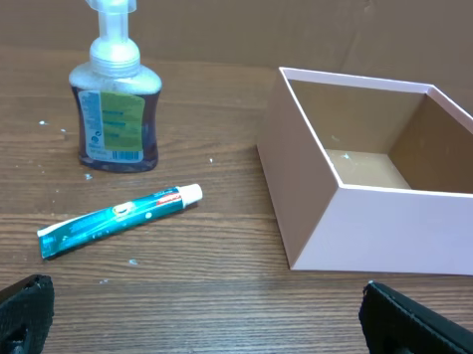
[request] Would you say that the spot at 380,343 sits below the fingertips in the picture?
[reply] yes
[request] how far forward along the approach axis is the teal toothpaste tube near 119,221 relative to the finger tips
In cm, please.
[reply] 16.3cm
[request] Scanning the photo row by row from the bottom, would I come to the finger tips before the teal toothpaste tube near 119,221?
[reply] yes
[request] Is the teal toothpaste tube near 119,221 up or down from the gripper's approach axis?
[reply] down
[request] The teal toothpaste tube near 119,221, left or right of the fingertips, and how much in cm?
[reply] 7.3cm to the left
